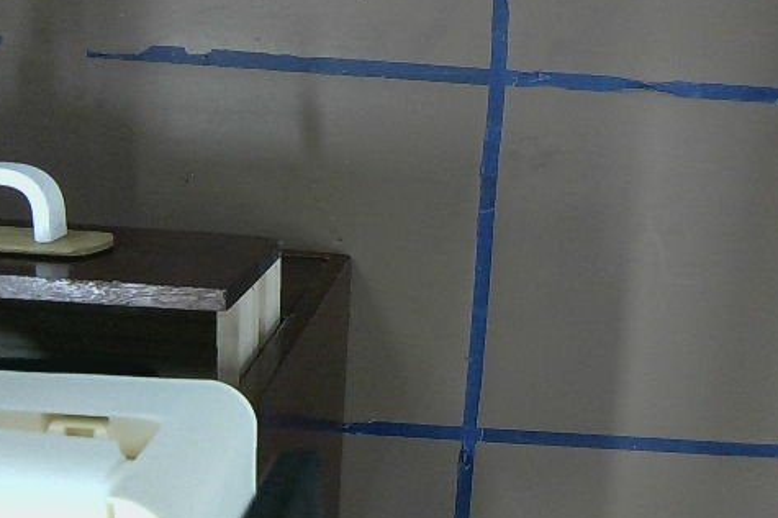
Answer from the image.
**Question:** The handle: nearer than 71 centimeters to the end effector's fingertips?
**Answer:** Yes

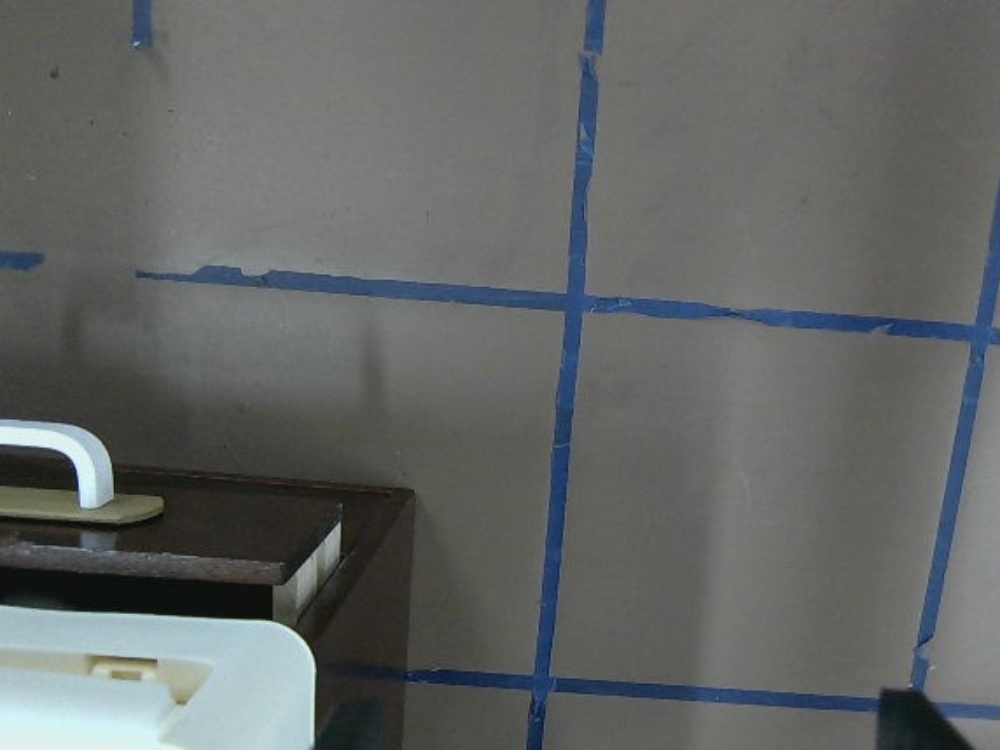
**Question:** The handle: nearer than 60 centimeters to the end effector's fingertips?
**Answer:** Yes

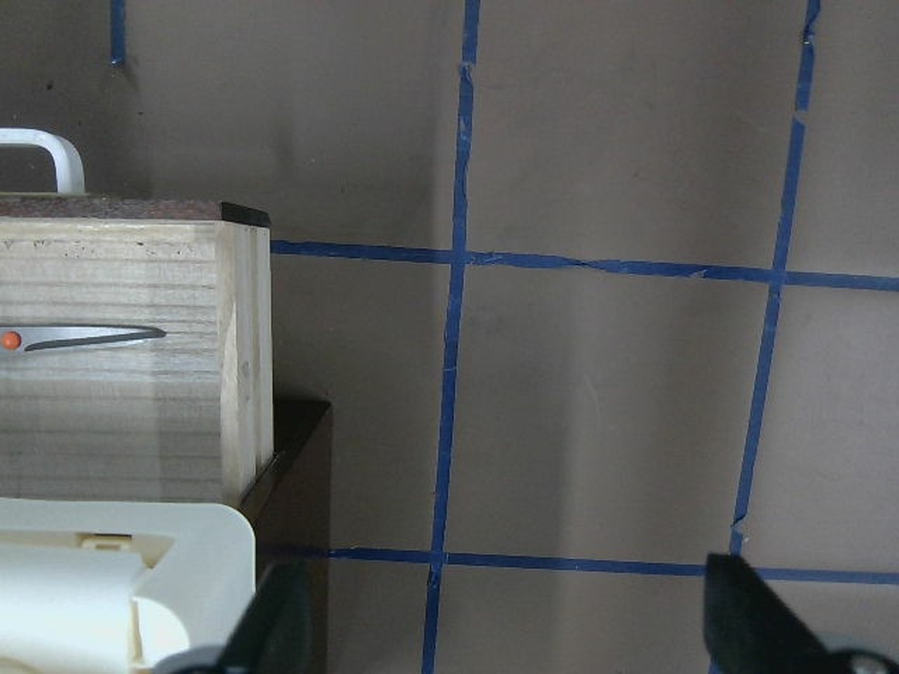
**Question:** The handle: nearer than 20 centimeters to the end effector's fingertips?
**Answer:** No

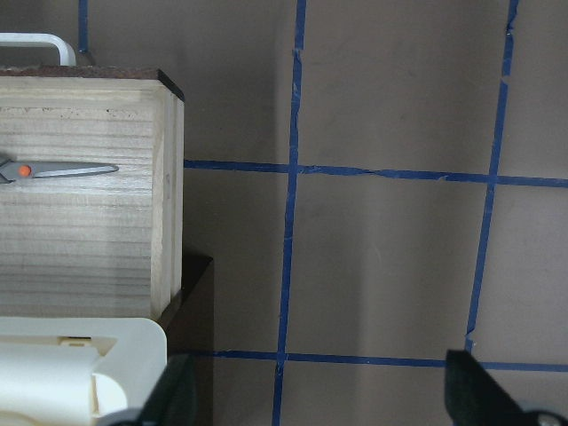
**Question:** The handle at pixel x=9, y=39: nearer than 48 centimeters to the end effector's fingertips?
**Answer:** Yes

